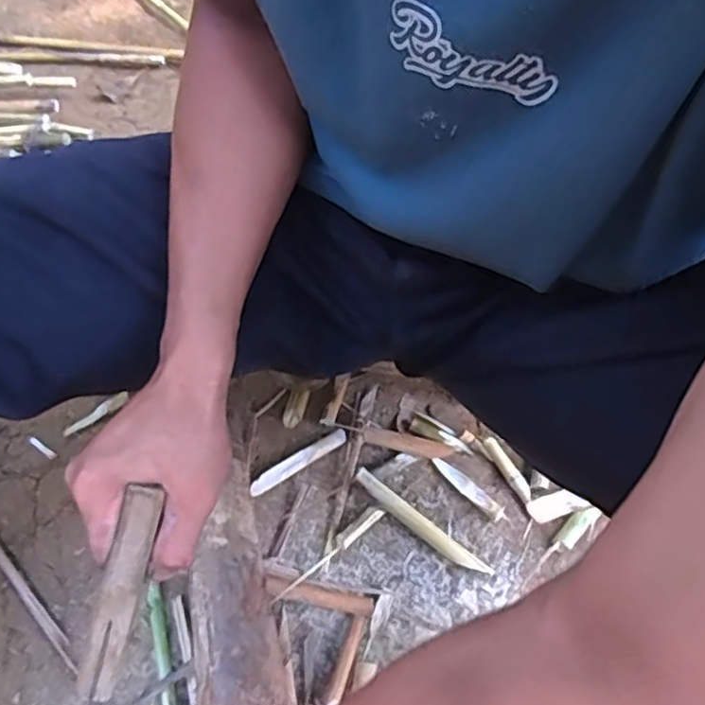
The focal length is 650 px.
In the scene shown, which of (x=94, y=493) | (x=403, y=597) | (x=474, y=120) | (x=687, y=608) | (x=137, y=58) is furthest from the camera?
(x=137, y=58)

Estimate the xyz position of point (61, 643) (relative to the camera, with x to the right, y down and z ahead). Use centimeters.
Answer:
(-23.4, 23.3, 51.9)

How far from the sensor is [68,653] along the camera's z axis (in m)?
0.520

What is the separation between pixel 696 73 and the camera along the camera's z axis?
0.614 ft

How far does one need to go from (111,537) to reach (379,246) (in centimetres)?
22.7

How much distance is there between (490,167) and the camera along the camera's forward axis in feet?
0.881

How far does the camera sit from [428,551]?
600mm

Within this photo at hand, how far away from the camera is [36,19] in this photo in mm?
978

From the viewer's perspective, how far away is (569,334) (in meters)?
0.333

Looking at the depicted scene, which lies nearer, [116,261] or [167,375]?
[167,375]

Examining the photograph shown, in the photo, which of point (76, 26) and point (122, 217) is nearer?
point (122, 217)

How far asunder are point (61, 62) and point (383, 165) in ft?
2.630

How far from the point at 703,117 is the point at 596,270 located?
104 mm

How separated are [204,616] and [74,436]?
236 mm

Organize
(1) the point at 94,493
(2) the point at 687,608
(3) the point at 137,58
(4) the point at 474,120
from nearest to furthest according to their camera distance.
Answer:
(2) the point at 687,608
(4) the point at 474,120
(1) the point at 94,493
(3) the point at 137,58

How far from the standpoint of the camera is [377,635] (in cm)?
54.7

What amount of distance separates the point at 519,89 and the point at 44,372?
0.327 meters

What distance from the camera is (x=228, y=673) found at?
1.540 ft

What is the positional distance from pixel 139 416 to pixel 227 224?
12.2 cm

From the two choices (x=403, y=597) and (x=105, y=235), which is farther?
(x=403, y=597)

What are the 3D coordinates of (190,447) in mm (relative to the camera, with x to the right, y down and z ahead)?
(-88, 51, 348)

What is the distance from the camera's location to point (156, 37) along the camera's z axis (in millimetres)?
968

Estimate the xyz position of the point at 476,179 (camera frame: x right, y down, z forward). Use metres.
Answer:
(0.053, -0.074, 0.279)
